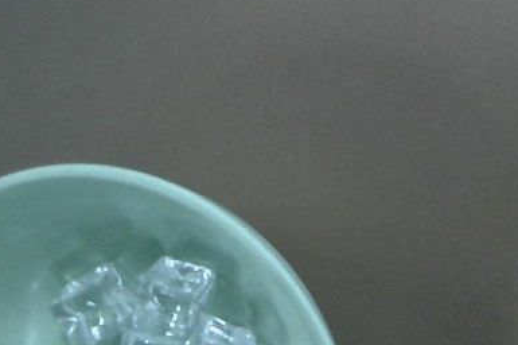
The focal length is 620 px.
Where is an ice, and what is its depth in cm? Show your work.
Pixel: (94, 306)
Opposite edges: (61, 326), (128, 289)
Size in the image = √((128 − 61)² + (326 − 289)²) = 77 px
True size ≈ 2.5 cm
Distance from the camera = focal length × true size ÷ size in the image = 620 × 2.5 ÷ 77 = 20.1 cm
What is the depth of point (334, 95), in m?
0.196
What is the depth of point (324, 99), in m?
0.197
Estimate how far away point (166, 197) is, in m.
0.149
